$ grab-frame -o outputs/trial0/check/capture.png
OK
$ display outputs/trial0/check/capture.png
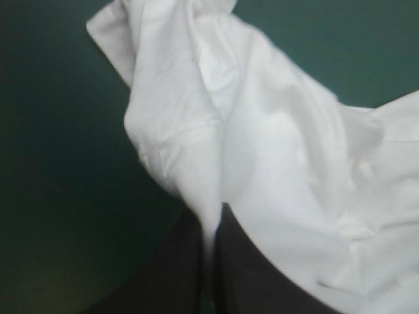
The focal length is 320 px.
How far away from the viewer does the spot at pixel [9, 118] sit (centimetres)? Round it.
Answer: around 24 centimetres
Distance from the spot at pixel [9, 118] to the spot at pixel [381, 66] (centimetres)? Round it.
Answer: around 29 centimetres
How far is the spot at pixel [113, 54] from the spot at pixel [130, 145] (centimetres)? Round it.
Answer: around 7 centimetres
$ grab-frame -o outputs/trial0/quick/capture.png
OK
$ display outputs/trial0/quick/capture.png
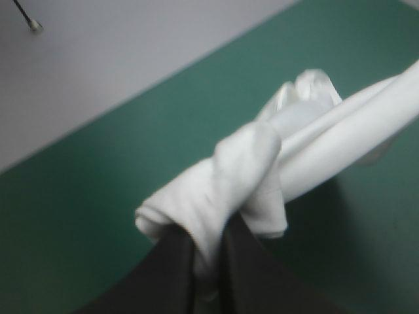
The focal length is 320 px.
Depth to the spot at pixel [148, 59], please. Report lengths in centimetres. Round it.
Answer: around 89 centimetres
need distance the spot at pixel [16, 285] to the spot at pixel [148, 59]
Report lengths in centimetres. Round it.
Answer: around 60 centimetres
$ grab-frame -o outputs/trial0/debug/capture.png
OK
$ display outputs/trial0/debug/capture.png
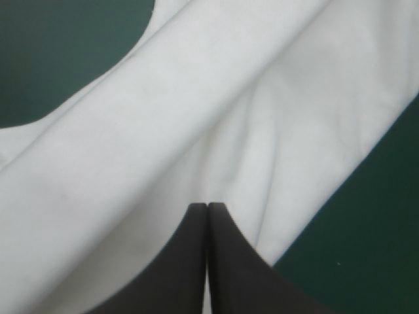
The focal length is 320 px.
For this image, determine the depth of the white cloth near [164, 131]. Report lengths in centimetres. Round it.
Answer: around 14 centimetres
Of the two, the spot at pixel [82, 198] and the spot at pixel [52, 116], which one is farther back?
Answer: the spot at pixel [52, 116]
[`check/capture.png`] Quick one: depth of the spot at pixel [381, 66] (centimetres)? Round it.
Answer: around 27 centimetres
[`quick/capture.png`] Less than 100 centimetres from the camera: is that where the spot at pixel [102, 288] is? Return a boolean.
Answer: true
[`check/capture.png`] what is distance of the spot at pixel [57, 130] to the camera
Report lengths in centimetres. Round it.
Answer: around 24 centimetres
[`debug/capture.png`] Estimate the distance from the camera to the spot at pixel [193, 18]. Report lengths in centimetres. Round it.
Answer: around 15 centimetres
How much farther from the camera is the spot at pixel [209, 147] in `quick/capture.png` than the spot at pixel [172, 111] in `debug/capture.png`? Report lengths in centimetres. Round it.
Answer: 51 centimetres
